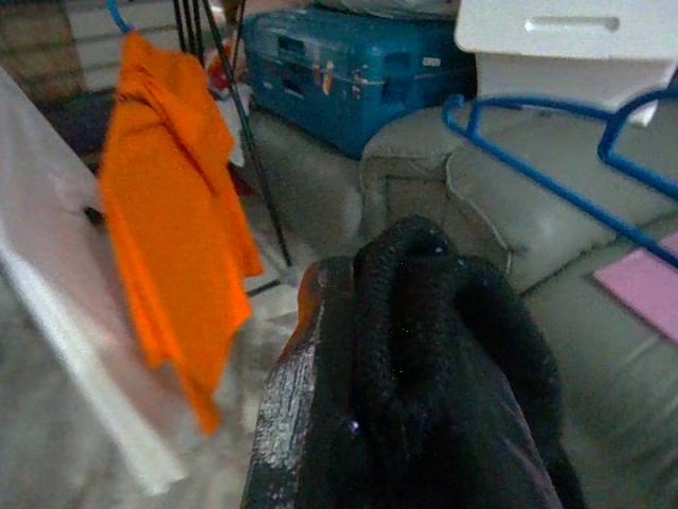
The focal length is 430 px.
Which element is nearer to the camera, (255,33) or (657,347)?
(657,347)

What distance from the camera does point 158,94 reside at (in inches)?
20.10

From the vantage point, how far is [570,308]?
52.6cm

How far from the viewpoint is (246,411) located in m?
0.92

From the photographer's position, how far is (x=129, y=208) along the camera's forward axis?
0.48 meters

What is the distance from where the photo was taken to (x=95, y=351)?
47.1cm

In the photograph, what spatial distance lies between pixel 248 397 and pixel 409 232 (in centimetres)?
95.8

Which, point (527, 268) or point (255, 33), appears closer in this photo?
point (527, 268)

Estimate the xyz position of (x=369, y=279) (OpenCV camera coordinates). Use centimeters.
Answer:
(0.4, 0.4, 7.1)

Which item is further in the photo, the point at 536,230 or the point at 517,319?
the point at 536,230

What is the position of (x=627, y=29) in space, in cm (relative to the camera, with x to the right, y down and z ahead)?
(37.3, -29.4, 56.2)

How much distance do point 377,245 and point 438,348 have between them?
0.02 meters

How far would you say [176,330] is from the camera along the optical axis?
53.4 cm

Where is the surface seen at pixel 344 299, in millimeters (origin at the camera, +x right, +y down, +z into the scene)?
(0, 7, 71)

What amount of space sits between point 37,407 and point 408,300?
3.813 feet

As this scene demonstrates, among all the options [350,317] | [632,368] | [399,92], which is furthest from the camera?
[399,92]

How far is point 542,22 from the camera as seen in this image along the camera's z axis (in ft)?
2.01

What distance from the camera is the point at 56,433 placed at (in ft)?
2.95

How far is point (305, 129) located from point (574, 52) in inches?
21.17

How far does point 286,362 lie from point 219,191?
639 mm

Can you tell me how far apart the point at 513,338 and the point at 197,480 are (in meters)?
0.90

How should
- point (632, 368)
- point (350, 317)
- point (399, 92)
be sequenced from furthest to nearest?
point (399, 92) → point (632, 368) → point (350, 317)

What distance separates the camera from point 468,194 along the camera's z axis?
603mm
